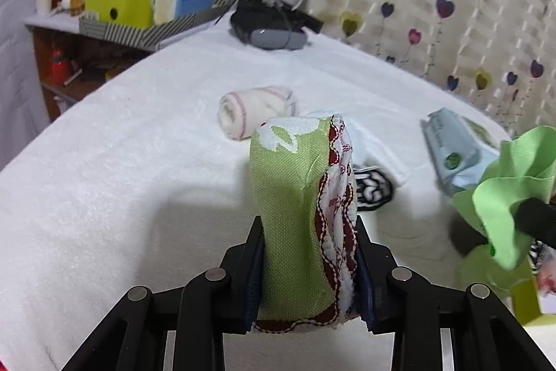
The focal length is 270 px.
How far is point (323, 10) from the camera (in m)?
0.620
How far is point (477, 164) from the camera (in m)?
0.249
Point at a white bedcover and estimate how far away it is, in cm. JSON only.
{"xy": [90, 190], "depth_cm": 16.0}
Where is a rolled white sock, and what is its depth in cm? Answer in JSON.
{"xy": [254, 112], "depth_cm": 23.7}
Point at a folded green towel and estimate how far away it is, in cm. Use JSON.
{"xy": [293, 220], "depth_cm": 10.1}
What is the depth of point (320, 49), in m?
0.528
